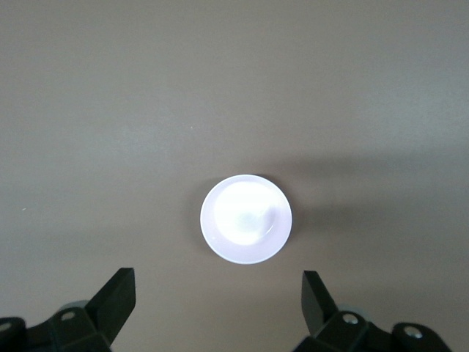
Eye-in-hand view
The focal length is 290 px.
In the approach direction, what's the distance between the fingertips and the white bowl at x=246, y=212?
Something like 0.248 m.
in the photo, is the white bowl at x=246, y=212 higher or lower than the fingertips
In the photo, the white bowl at x=246, y=212 appears higher than the fingertips.
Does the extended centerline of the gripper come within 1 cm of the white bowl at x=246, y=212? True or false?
False
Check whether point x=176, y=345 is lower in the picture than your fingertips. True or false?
True.
